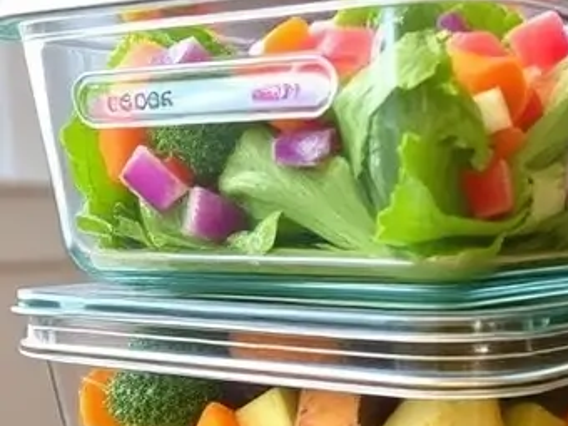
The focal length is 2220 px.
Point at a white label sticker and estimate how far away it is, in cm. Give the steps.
Pixel: (207, 91)
Endpoints: (74, 101), (334, 84)
Apparent span = √((334 − 74)² + (101 − 84)²) = 261 px
Actual span ≈ 6.9 cm
Depth = focal length × actual span / apparent span = 2220 × 6.9 / 261 = 58.7 cm
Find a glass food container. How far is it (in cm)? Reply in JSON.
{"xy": [375, 411], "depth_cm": 58.5}
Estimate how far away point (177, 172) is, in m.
0.599
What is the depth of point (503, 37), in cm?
56.7
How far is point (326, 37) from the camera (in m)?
0.560
